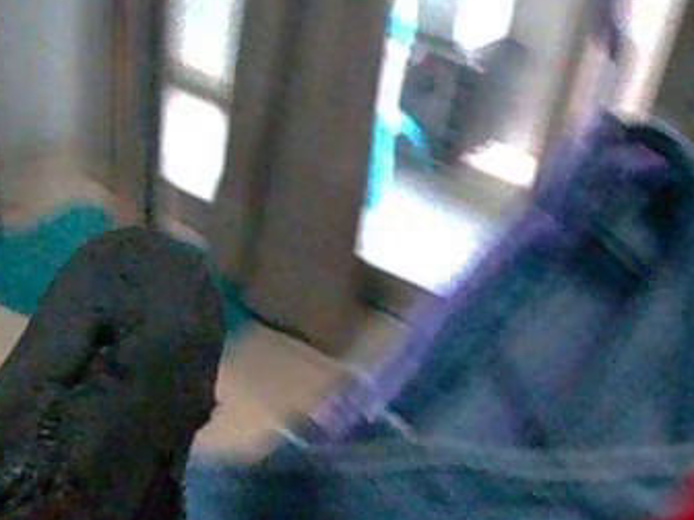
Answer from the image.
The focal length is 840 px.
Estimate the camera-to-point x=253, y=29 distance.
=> 116.0 centimetres
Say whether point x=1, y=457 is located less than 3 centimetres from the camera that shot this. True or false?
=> False
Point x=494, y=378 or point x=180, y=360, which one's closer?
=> Point x=180, y=360
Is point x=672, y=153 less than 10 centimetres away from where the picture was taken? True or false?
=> False
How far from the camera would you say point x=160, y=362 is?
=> 8.0 centimetres
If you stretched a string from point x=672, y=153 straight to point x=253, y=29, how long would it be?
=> 100.3 centimetres
